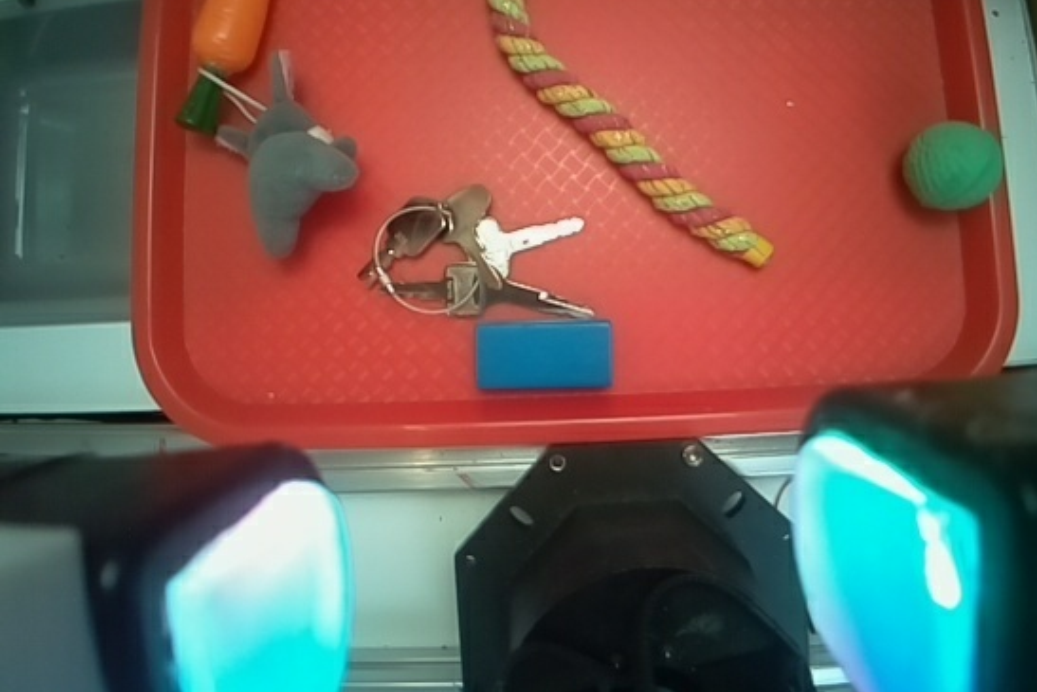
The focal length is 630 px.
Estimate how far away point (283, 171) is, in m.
0.253
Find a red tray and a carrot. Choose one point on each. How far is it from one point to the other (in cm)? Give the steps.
Red tray: at (768, 54), depth ≈ 30.4 cm
Carrot: at (234, 14), depth ≈ 27.8 cm
Difference across the image ≈ 25.2 cm
Depth difference = 30.4 - 27.8 = 2.6 cm
Total distance = √(difference across the image² + depth difference²) = √(25.2² + 2.6²) = 25.3 cm
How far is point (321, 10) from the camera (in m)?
0.300
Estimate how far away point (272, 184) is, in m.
0.255
